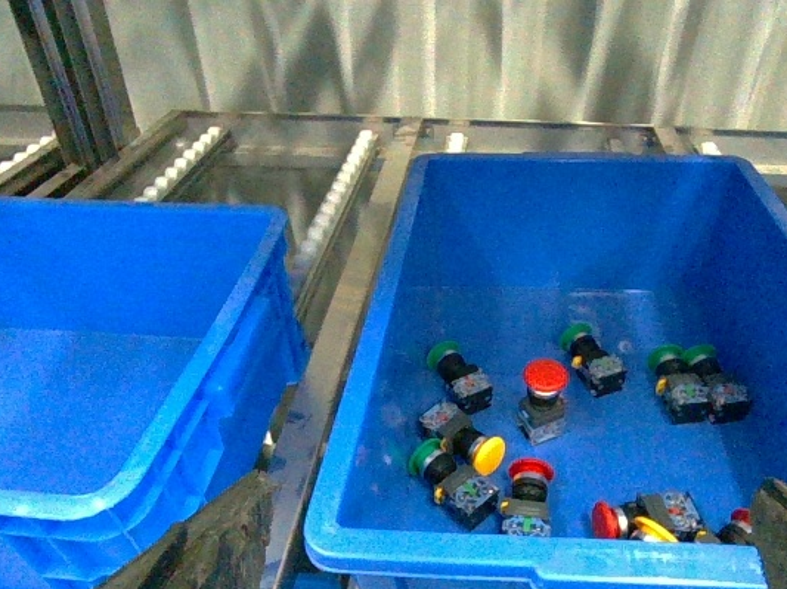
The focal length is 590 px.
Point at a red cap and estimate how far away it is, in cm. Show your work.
Pixel: (547, 377)
Edges: (523, 376), (567, 376)
Size in pixels = 567 - 523 = 44 px
Real size ≈ 3.8 cm
Depth = focal length × real size / size in pixels = 590 × 3.8 / 44 = 51.0 cm
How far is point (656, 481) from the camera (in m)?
0.509
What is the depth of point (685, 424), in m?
0.563
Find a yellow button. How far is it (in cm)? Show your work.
Pixel: (490, 450)
Edges: (480, 473), (498, 438)
Size in pixels = √((498 - 480)² + (473 - 438)²) = 39 px
Real size ≈ 3.4 cm
Depth = focal length × real size / size in pixels = 590 × 3.4 / 39 = 51.4 cm
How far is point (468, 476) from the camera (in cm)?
49.0
